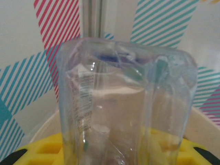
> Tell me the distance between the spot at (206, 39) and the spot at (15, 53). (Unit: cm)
27.9 cm
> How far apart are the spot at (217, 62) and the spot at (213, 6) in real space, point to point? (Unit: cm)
8.3 cm
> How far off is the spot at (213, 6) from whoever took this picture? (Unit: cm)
18.0 cm
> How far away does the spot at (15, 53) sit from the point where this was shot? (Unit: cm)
18.4 cm
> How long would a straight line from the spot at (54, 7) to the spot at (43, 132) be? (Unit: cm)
18.1 cm
